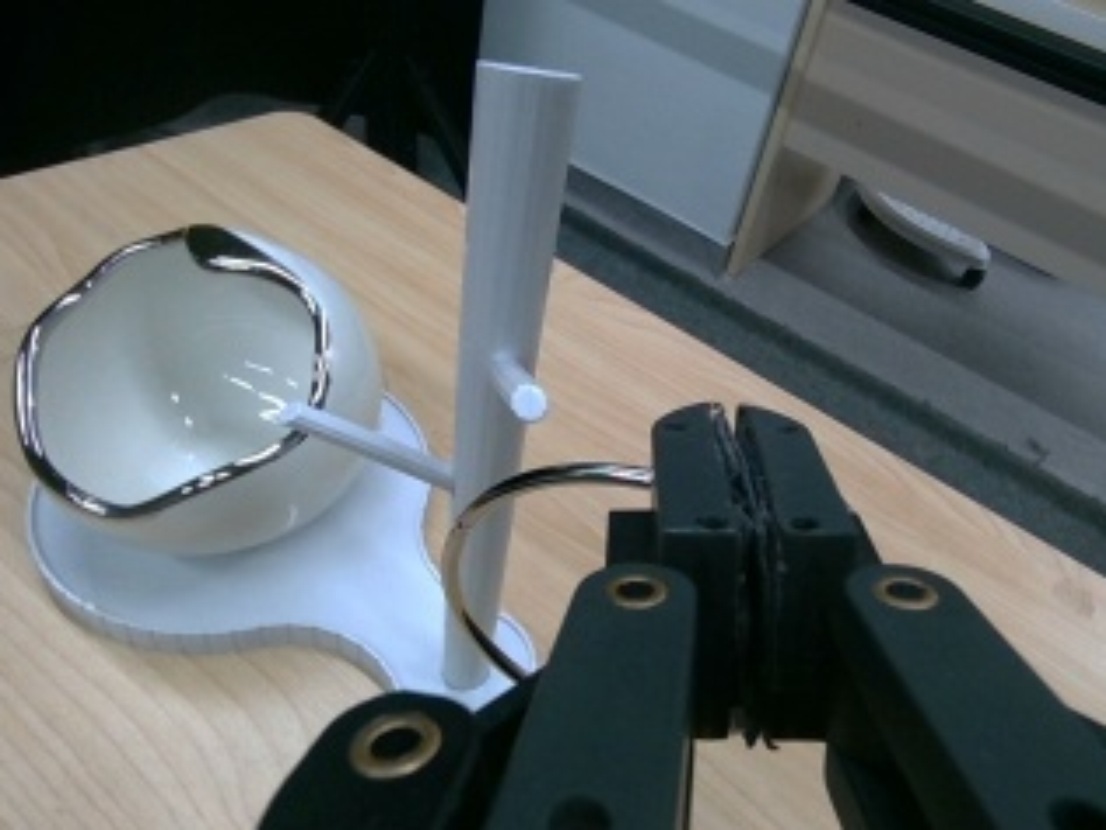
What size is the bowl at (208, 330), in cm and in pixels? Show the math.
True size ≈ 13.5 cm
Edge pixels: (123, 249), (269, 540)
Size in pixels = √((269 - 123)² + (540 - 249)²) = 326 px
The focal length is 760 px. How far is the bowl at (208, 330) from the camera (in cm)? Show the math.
Distance = focal length × true size / size in pixels = 760 × 13.5 / 326 = 31.5 cm
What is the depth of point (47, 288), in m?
0.435
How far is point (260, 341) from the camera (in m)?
0.346
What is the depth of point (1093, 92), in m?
1.042
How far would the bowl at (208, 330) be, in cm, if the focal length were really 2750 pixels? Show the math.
Distance = focal length × true size / size in pixels = 2750 × 13.5 / 326 = 113.9 cm
